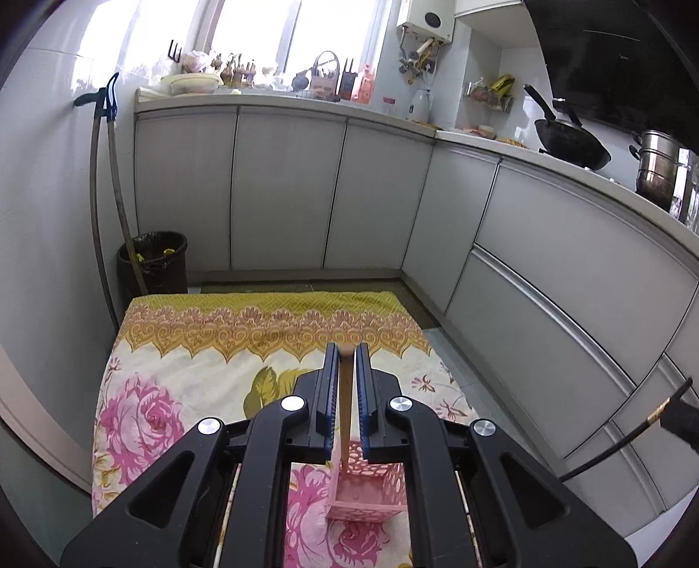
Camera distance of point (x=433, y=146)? 39.9 in.
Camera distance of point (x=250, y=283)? 43.0 in.
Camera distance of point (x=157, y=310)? 16.7 in.
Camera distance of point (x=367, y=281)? 51.6 in.
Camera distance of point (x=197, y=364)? 14.2 in.
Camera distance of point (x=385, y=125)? 35.9 in.
